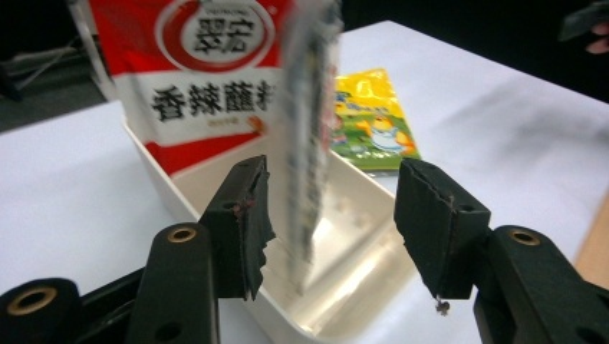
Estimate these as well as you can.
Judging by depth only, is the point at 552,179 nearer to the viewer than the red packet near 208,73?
no
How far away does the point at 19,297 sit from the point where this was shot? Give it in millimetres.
Roughly 52 millimetres.
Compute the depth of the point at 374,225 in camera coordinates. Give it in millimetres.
Roughly 279 millimetres from the viewpoint.
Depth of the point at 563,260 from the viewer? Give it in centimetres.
The camera is 6.0 centimetres from the point at 563,260.
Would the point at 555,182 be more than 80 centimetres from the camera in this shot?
no
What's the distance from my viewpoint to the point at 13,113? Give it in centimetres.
Roughly 135.3 centimetres.
